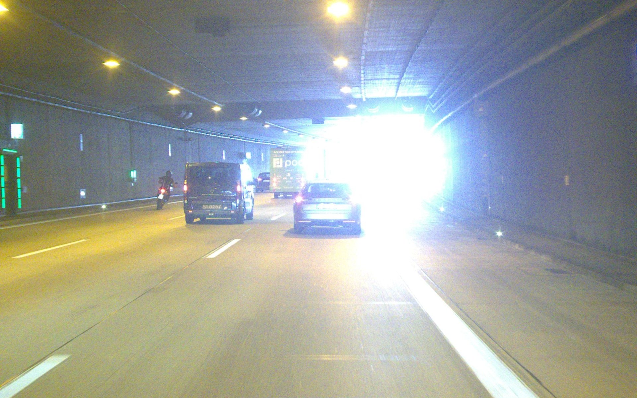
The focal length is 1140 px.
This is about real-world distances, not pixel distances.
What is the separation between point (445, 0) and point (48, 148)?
22635 millimetres

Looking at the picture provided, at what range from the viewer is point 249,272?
18.1 meters

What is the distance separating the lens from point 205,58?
33813mm

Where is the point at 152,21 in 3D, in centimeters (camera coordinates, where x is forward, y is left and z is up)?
(2540, 366, 386)

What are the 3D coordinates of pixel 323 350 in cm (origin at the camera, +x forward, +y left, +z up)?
(996, -6, -135)

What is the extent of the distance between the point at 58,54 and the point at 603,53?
16130 millimetres

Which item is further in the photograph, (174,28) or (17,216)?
(17,216)

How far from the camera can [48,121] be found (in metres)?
42.3

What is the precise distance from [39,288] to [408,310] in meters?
5.35

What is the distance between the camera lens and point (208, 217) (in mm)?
35240

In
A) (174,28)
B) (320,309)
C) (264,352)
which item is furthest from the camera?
(174,28)

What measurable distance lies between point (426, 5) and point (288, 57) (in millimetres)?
10651

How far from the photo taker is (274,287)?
51.0ft

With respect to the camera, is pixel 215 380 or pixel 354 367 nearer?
pixel 215 380

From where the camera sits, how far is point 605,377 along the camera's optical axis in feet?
28.6

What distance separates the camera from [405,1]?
2373 centimetres

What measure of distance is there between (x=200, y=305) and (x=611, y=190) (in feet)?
32.8

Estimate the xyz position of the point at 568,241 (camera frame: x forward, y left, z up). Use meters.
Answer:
(23.82, -5.29, -0.97)

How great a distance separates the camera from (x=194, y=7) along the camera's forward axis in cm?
2353

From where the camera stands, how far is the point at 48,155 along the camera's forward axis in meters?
42.3

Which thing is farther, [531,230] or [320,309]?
[531,230]

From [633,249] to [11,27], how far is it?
14494 mm

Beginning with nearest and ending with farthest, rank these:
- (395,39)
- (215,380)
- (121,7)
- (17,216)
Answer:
(215,380)
(121,7)
(395,39)
(17,216)
